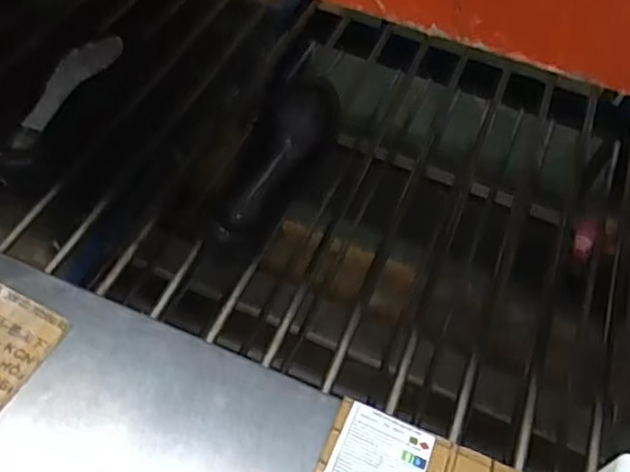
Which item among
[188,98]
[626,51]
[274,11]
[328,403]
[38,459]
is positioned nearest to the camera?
[626,51]

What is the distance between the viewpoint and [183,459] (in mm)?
550

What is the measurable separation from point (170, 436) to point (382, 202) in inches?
32.50

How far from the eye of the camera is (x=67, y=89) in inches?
30.96

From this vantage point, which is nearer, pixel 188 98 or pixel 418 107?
pixel 188 98

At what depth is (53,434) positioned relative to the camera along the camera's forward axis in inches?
21.59

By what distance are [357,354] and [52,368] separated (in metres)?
0.833

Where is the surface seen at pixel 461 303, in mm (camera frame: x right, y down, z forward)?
(232, 108, 1058)

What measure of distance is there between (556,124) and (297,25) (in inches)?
24.08

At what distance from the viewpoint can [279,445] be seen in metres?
0.563

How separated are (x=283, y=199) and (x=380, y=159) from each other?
1.885 feet

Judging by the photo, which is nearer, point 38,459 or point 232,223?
point 38,459

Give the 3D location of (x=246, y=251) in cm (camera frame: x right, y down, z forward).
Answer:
(-7.9, 1.7, 75.4)

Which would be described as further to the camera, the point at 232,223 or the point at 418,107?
the point at 418,107

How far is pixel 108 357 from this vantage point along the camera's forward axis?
598 millimetres

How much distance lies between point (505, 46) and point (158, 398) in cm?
41.9

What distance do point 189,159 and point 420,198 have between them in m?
0.542

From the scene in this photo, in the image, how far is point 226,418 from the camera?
0.572 m

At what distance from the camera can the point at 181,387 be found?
58.7 centimetres

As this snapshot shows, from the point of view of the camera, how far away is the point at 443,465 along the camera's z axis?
568 millimetres

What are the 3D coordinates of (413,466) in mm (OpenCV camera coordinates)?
(83, 195, 562)

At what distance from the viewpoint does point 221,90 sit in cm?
96.9

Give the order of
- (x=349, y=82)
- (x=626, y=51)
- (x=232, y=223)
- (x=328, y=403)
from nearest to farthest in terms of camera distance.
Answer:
(x=626, y=51) → (x=328, y=403) → (x=232, y=223) → (x=349, y=82)
